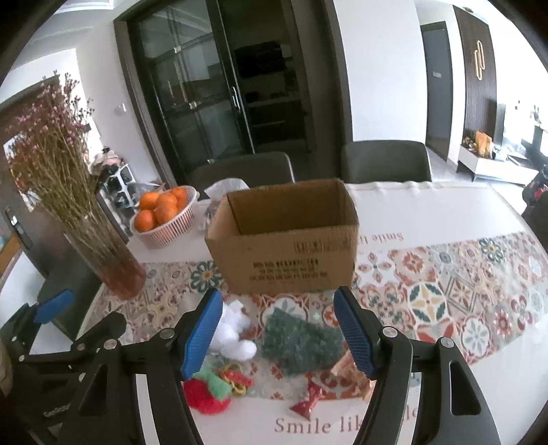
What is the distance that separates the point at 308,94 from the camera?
4.325 feet

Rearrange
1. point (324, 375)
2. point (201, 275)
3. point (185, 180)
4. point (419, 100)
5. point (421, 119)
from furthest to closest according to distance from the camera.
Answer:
point (185, 180), point (421, 119), point (419, 100), point (201, 275), point (324, 375)

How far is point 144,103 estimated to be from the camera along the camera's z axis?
119.5cm

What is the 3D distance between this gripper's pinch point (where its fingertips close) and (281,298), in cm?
27.3

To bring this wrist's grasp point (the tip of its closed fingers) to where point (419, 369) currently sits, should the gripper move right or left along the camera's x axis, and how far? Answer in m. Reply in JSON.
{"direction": "right", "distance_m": 0.052}

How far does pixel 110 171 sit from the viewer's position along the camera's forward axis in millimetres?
1300

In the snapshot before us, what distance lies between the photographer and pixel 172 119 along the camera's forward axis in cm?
136.5

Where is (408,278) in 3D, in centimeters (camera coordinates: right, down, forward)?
(26.4, 8.5, 35.9)

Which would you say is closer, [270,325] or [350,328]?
[350,328]

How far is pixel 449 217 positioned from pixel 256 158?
63.7 centimetres

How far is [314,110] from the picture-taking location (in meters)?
1.381

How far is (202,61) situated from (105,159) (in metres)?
1.165

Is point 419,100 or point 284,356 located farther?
point 419,100

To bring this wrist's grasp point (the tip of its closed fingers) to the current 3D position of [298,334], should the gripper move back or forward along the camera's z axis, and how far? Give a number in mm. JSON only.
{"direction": "forward", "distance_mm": 172}

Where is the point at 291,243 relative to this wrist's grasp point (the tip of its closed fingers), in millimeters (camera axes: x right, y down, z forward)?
(19, -26, 171)

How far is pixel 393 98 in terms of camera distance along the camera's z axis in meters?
1.031

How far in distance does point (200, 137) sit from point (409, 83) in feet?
5.282

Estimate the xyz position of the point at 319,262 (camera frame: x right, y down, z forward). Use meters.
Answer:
(0.065, 0.042, 0.324)

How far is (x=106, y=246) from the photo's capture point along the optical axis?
0.373 m

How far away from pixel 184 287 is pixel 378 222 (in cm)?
50.2

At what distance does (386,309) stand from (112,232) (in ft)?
1.999

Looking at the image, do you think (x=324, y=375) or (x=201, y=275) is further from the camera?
(x=201, y=275)

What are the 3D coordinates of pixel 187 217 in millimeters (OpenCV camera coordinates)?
(-267, -56, 593)

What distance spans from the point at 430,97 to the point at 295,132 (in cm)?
272.1

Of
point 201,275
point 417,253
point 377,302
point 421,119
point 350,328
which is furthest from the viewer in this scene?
point 421,119

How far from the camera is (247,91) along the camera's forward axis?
4.464 ft

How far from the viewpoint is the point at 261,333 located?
1.123ft
